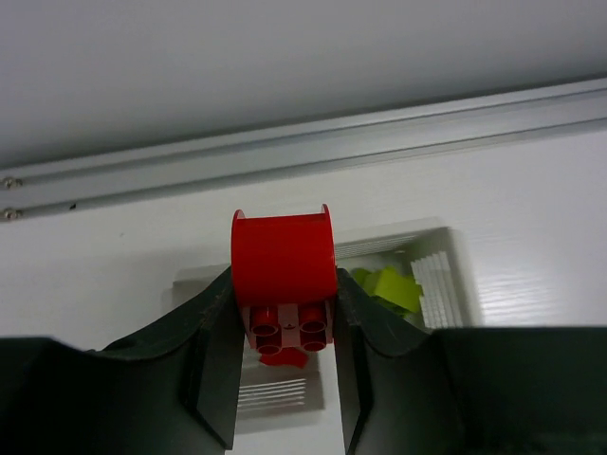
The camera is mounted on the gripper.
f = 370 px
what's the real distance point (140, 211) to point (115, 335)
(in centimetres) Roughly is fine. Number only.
10

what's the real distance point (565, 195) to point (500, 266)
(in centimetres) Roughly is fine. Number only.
9

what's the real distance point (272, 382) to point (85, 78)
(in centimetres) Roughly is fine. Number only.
25

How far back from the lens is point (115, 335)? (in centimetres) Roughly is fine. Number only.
29

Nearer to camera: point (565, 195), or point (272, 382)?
point (272, 382)

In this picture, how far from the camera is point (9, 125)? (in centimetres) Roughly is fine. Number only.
28

